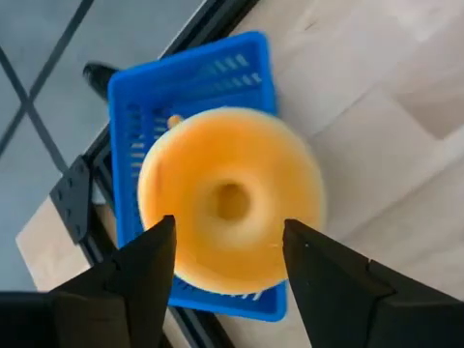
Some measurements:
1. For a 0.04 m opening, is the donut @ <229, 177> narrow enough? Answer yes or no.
no
